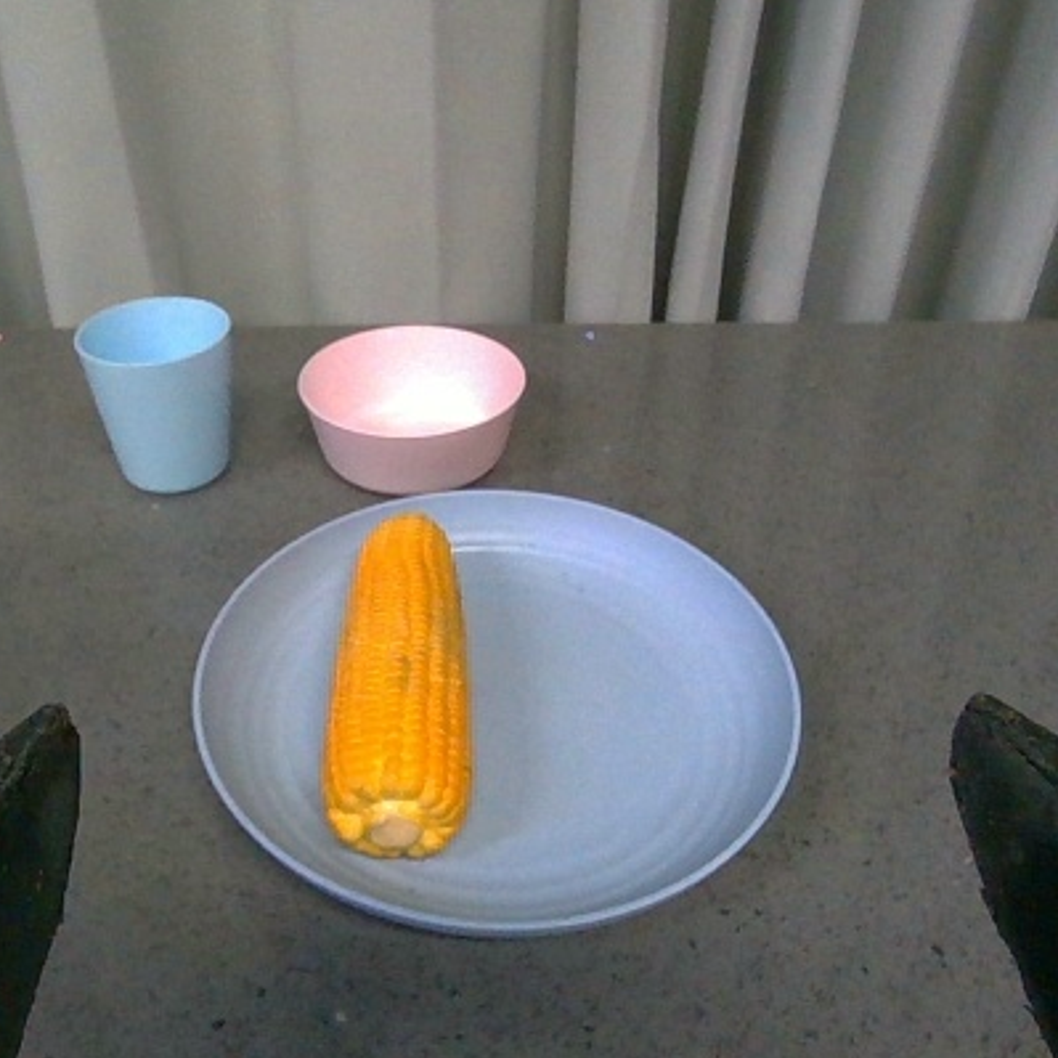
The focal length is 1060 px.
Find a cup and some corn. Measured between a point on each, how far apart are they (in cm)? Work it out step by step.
Cup: at (163, 375), depth ~ 49.4 cm
Corn: at (399, 733), depth ~ 34.5 cm
Offset in the image plane ~ 17.6 cm
Depth offset = 49.4 - 34.5 = 14.9 cm
Distance = sqrt(offset in the image plane**2 + depth offset**2) = sqrt(17.6**2 + 14.9**2) = 23.1 cm
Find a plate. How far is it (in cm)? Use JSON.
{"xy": [632, 677], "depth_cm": 42.1}
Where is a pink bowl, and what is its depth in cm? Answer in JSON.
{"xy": [409, 401], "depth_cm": 59.8}
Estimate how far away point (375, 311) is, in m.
0.709
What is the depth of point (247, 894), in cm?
34.7
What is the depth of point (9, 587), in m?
0.483
